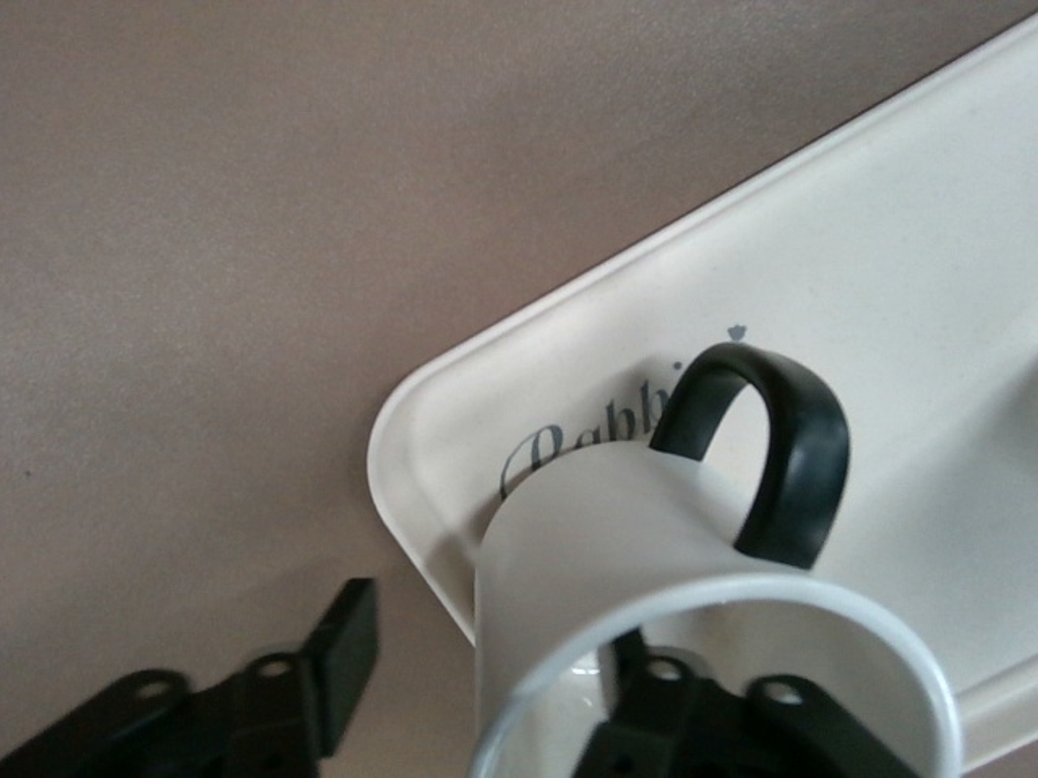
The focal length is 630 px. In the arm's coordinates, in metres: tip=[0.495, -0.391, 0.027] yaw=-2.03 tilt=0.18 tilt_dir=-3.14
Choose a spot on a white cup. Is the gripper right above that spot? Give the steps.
White cup: at (617, 537)
Where the gripper would land: (483, 610)
Error right in the image ≈ 0.027 m
Error up in the image ≈ 0.042 m
Image right, in the arm's axes = (cos(yaw), sin(yaw)) = (cos(-2.03), sin(-2.03)) = (-0.443, -0.896)
Image up, in the arm's axes = (-sin(yaw), cos(yaw)) = (0.896, -0.443)
Move = error right × image right + error up × image up = 0.027 × (-0.443, -0.896) + 0.042 × (0.896, -0.443) = (0.026, -0.043) m
New position = tip + move = (0.495, -0.391) + (0.026, -0.043) = (0.521, -0.434) m
Distance to move = √(0.026² + (-0.043)²) = 0.050 m
Lined up (within 0.02 m)? 0.050 ≥ 0.02, so no
